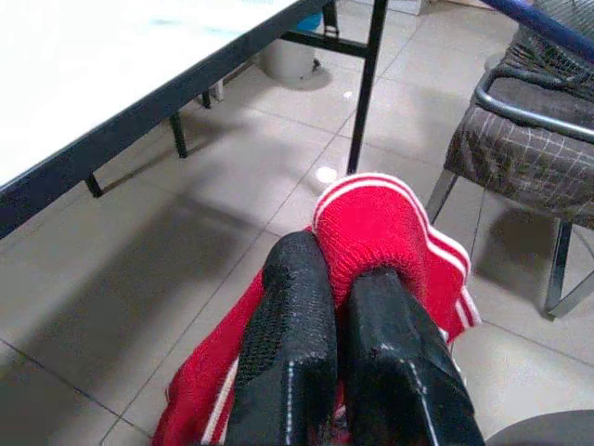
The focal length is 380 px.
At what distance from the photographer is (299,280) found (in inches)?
2.82

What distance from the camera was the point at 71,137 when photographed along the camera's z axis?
0.501 feet

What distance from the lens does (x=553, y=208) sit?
750 millimetres

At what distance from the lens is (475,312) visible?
0.437ft

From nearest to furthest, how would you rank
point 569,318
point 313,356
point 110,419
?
1. point 313,356
2. point 110,419
3. point 569,318

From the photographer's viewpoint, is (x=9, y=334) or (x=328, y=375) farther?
(x=9, y=334)

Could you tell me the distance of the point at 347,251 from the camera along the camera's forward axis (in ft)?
0.24

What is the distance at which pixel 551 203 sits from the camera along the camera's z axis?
0.75 meters

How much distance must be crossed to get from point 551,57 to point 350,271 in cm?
102.2

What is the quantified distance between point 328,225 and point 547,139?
783 mm

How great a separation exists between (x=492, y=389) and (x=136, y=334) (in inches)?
31.23

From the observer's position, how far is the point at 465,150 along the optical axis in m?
0.77

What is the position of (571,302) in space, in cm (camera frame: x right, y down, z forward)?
(64.5, 18.1, 90.0)

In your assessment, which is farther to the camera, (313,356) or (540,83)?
(540,83)

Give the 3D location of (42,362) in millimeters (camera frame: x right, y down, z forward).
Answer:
(-550, 287, 788)

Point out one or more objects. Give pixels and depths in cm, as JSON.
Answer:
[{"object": "red garment", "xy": [381, 233], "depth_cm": 7.5}]

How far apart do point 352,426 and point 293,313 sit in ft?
0.07

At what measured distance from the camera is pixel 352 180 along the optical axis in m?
0.09
